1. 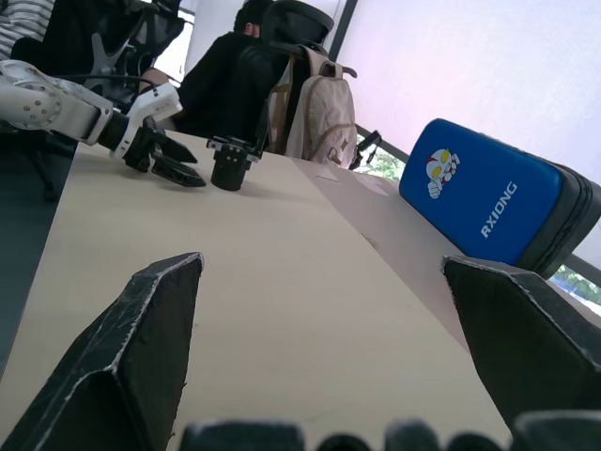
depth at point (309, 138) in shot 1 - 1157mm.
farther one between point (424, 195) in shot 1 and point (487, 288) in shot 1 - Point (424, 195) in shot 1.
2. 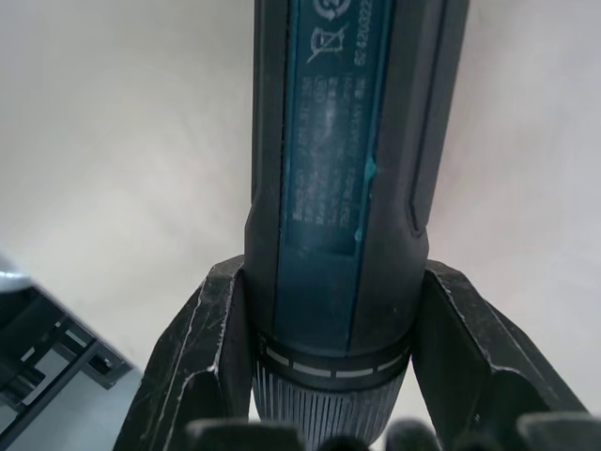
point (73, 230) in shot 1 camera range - 334mm.
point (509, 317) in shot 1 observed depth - 76mm.
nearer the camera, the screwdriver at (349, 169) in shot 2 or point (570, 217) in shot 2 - The screwdriver at (349, 169) in shot 2.
